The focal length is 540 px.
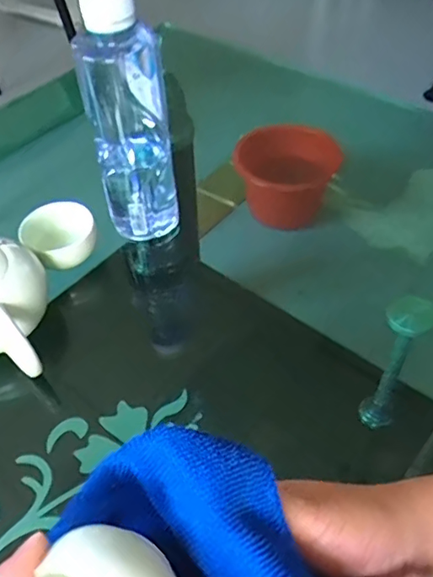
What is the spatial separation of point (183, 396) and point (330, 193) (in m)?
0.701

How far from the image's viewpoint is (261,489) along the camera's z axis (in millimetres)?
211

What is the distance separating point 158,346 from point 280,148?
461 millimetres

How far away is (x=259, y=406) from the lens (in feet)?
2.150

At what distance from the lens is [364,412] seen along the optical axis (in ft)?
1.630

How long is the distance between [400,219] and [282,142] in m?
0.331

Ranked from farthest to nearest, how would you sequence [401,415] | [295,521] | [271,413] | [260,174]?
[260,174]
[271,413]
[401,415]
[295,521]

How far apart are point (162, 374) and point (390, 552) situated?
18.59 inches

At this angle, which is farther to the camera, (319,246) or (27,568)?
(319,246)

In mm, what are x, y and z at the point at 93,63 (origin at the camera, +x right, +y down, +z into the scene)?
(-77, -141, 336)

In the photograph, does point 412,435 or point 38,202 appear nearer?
point 412,435

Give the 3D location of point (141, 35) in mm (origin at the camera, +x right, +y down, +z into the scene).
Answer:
(-51, -170, 360)

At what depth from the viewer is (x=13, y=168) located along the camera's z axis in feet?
3.318

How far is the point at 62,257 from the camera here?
0.403 metres

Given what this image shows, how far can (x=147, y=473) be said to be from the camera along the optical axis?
21.8 cm

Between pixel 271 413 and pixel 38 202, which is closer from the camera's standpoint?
pixel 271 413

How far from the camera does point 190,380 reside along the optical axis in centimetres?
67.7

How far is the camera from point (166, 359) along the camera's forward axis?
0.674 metres

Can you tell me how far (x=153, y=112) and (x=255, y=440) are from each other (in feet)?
1.432

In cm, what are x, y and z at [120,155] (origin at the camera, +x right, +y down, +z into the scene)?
(-7.4, -10.2, 41.0)

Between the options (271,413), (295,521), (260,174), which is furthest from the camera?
(260,174)

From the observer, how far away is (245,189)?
105.1cm

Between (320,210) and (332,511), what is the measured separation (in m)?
0.840
